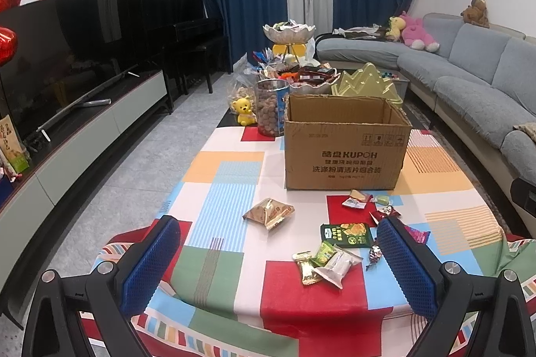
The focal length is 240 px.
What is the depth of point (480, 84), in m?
1.124
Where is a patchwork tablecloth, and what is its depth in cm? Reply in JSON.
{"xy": [222, 172], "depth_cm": 54.9}
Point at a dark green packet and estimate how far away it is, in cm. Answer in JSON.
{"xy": [347, 231], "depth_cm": 37.6}
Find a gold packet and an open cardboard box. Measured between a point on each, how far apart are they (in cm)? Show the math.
Gold packet: pixel (268, 213), depth ≈ 38.8 cm
Open cardboard box: pixel (345, 143), depth ≈ 40.8 cm
Gap in the image plane ≈ 17.7 cm
Depth gap = 40.8 - 38.8 = 2.0 cm
Straight-line distance = sqrt(gap in the image plane^2 + depth gap^2) = sqrt(17.7^2 + 2.0^2) = 17.8 cm
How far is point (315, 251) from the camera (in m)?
0.361
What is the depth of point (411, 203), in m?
0.429
